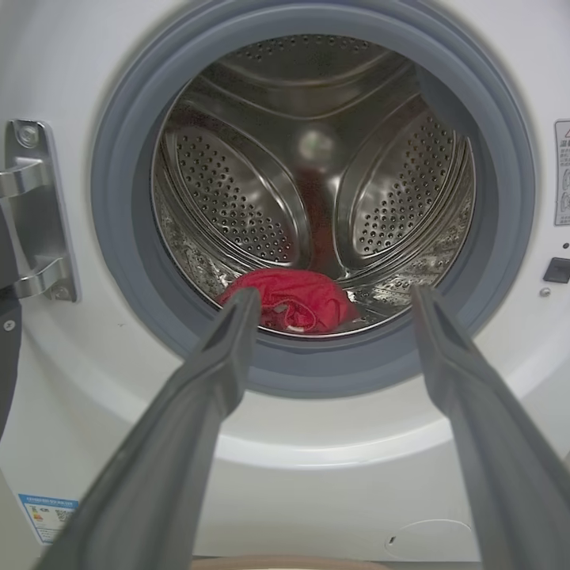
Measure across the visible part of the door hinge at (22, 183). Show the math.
Actual span ~ 12.3 cm
Edges: (11, 120), (42, 294)
Apparent span = sqrt((42 - 11)**2 + (294 - 120)**2) = 177 px
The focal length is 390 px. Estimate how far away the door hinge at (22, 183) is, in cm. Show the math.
Distance from the camera = focal length * actual span / apparent span = 390 * 12.3 / 177 = 27.1 cm
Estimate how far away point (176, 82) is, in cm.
25.0
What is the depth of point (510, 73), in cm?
25.6
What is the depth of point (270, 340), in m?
0.435
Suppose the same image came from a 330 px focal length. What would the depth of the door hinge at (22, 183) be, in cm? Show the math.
Distance from the camera = focal length * actual span / apparent span = 330 * 12.3 / 177 = 22.9 cm
